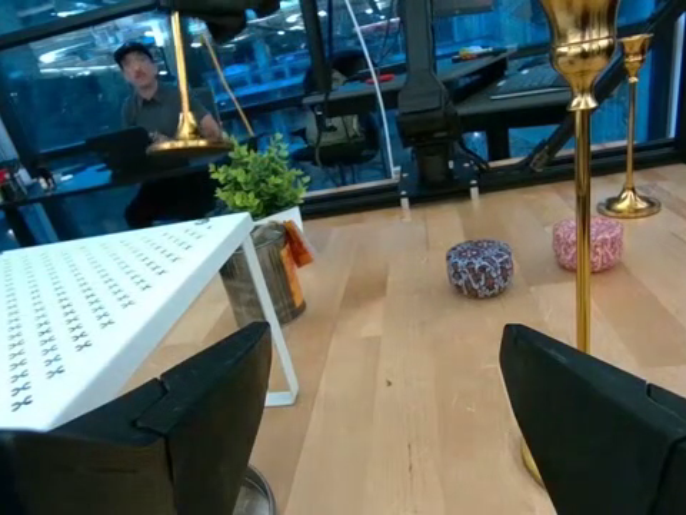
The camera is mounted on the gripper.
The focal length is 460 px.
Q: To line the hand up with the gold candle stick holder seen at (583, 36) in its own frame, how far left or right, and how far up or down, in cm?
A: right by 9 cm, then up by 8 cm
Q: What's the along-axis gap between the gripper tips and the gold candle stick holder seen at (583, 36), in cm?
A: ~11 cm
